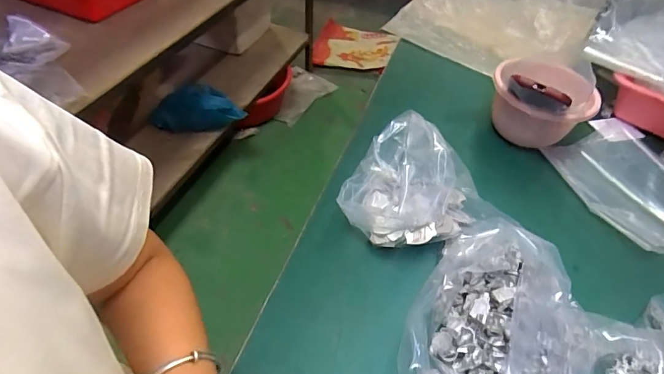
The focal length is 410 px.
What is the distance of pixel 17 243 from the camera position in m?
0.20

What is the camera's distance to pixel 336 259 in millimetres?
480

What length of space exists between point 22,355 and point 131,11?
3.443 feet

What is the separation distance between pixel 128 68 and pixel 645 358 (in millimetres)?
1075

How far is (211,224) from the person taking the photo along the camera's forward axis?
1365mm

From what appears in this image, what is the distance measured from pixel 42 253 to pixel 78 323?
4.5cm

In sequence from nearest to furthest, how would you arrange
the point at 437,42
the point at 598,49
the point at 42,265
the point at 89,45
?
the point at 42,265
the point at 598,49
the point at 437,42
the point at 89,45

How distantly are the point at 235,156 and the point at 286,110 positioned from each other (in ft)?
1.14

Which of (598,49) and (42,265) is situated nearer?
(42,265)

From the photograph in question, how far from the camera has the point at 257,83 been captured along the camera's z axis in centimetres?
158.2

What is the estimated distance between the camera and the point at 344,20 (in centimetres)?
229.0

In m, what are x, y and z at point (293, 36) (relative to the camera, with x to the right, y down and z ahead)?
(-0.169, -0.653, 1.769)

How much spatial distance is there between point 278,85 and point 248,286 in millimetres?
774

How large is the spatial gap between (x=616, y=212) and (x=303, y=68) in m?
1.57

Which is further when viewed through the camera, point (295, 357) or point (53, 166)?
point (295, 357)

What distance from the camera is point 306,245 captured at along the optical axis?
48.4cm

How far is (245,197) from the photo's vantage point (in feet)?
4.72

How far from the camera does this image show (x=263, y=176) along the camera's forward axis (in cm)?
150.3

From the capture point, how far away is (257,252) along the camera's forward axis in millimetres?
1266

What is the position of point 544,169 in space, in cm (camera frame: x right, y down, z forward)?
(30.9, -2.6, 59.9)

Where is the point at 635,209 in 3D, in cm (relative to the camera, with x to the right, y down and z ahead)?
(41.9, 3.1, 57.0)

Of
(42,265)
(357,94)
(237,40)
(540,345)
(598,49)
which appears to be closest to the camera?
(42,265)

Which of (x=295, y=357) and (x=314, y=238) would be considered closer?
(x=295, y=357)
